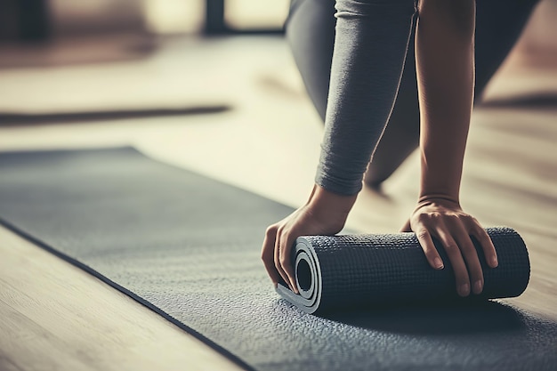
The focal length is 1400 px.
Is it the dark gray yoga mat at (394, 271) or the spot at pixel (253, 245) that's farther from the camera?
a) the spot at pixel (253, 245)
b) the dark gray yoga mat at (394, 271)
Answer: a)
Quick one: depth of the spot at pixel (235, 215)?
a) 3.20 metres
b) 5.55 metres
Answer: a)
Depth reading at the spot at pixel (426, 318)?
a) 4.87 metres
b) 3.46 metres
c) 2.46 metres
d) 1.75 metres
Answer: c)
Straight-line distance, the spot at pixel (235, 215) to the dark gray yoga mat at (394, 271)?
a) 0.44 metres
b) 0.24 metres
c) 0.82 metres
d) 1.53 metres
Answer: c)
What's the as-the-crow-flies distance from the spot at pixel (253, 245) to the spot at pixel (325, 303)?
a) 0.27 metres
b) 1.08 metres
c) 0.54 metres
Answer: c)
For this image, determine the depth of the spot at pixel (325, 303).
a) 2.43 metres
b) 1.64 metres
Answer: a)
